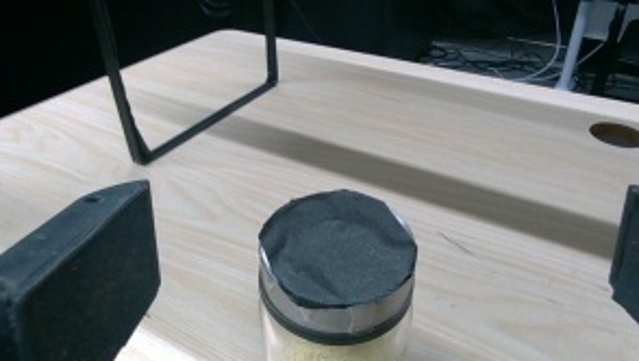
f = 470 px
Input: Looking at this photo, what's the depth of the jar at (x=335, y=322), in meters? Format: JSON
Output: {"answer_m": 0.147}
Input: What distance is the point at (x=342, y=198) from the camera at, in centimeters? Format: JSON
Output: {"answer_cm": 18.1}
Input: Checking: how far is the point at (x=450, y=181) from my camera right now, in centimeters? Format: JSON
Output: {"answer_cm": 37.6}
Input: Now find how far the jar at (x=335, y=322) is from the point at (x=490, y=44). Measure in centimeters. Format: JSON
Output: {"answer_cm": 235.9}
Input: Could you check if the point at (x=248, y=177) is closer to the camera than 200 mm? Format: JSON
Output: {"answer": false}
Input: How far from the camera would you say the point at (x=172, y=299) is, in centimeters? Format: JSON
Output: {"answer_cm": 28.6}
